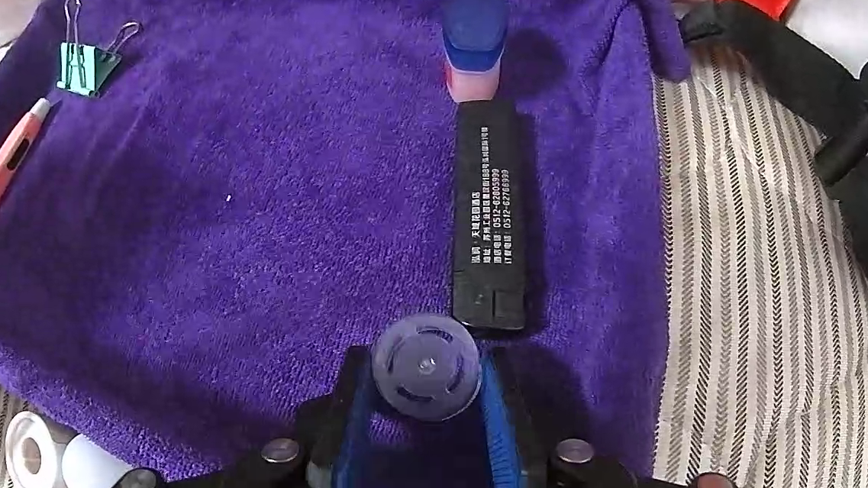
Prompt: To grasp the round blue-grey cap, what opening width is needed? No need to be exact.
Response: I'd estimate 3 centimeters.

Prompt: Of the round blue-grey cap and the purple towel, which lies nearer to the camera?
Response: The round blue-grey cap.

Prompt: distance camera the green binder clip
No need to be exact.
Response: Somewhere near 18 centimeters.

